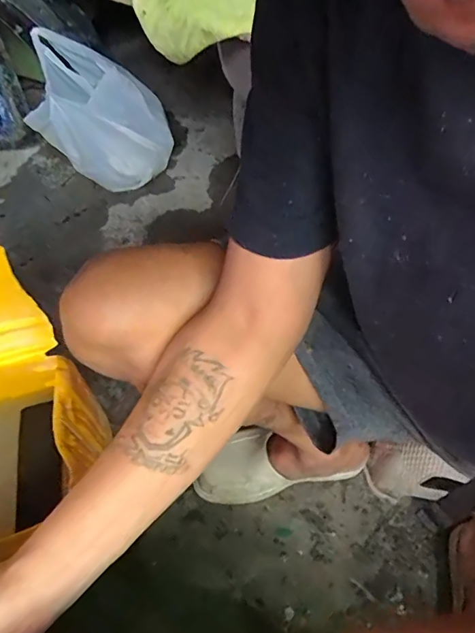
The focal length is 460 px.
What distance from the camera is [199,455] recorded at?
1.122ft

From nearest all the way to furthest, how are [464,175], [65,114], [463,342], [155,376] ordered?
[464,175]
[463,342]
[155,376]
[65,114]

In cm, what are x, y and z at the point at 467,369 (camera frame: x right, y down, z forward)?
(12.9, 3.0, 25.6)

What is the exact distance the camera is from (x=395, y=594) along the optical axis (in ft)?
2.035

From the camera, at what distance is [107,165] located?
1.123m

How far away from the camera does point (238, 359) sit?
34.7 cm

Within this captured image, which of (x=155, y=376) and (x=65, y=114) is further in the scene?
(x=65, y=114)

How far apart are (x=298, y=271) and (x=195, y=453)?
0.154 meters

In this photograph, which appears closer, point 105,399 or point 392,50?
point 392,50

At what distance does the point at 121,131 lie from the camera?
44.76 inches

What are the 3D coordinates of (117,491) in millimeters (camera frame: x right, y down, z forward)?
(-84, 122, 320)

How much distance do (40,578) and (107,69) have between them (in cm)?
113.9

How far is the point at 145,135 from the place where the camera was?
1152mm

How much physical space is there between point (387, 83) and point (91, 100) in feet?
3.519

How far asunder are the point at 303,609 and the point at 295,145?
0.608 metres

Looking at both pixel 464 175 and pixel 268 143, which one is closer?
pixel 464 175

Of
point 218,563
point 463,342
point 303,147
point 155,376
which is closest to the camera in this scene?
point 463,342

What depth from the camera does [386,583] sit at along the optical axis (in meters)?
0.629

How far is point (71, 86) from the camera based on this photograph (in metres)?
1.083

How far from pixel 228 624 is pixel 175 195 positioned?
91.0cm

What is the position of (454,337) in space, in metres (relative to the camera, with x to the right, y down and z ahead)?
(0.118, 0.011, 0.249)

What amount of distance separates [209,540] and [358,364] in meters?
0.386

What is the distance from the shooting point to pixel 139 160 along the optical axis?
114.3 centimetres
